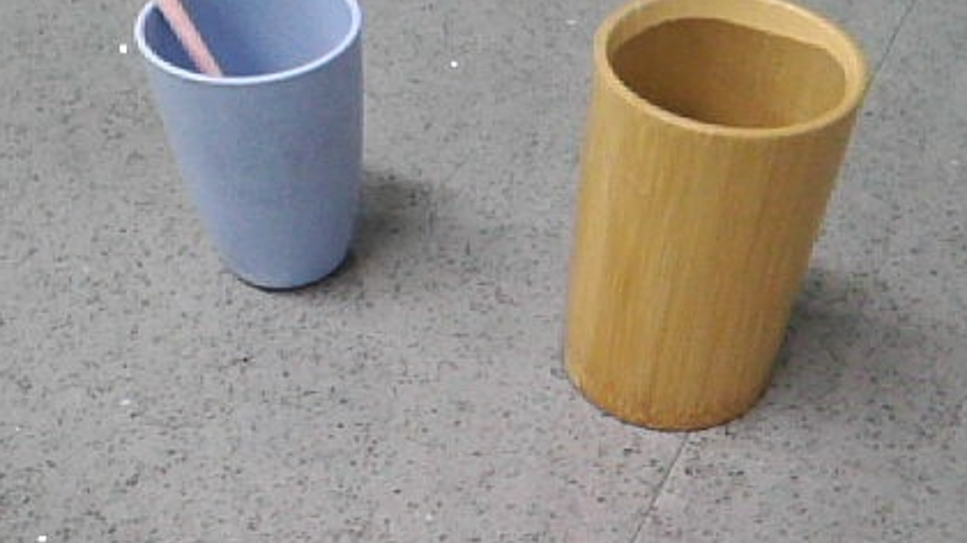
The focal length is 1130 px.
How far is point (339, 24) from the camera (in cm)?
42.3
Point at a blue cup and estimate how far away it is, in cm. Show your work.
Location: (275, 118)
Edges: (166, 129), (359, 125)
Apparent size = sqrt((359 - 166)**2 + (129 - 125)**2) = 193 px
Physical size ~ 6.9 cm
Depth = focal length * physical size / apparent size = 1130 * 6.9 / 193 = 40.4 cm
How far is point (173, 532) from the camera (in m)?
0.385
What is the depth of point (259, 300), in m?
0.461
